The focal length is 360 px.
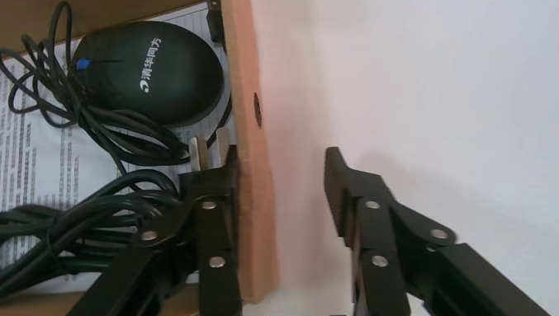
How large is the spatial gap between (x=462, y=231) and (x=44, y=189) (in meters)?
0.234

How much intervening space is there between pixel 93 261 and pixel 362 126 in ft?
0.506

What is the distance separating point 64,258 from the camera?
183 millimetres

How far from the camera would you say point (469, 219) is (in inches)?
6.61

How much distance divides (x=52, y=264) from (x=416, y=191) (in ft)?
0.615

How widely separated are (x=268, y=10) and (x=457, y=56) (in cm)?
10.2

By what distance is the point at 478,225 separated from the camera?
167 mm

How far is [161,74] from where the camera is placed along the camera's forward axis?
183 millimetres

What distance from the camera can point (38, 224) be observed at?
0.189 metres

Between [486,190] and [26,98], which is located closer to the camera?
[486,190]

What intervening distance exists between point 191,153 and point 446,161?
0.416ft

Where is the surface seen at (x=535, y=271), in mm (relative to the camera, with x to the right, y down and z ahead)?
(111, 49, 159)

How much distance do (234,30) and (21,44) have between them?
16.9 cm

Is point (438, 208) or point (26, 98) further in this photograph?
point (26, 98)

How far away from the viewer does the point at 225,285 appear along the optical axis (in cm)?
8.4

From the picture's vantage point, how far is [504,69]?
0.557 ft

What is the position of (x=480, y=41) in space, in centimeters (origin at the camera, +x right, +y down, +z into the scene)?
(9.5, -5.6, 17.3)

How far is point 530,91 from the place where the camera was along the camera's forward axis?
16.6cm

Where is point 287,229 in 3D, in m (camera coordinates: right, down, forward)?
(0.004, 0.038, 0.191)

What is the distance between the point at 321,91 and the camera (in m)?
0.192
